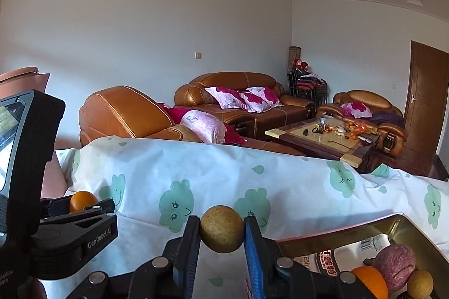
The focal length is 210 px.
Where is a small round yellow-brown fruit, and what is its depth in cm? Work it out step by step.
Location: (222, 226)
Opposite edges: (222, 205), (222, 253)
Span in pixels = 253 - 205 = 48 px
Physical span ≈ 2.7 cm
Distance from the camera = focal length * physical span / span in pixels = 210 * 2.7 / 48 = 11.8 cm
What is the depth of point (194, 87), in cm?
242.7
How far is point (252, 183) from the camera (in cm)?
24.4
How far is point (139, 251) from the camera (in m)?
0.198
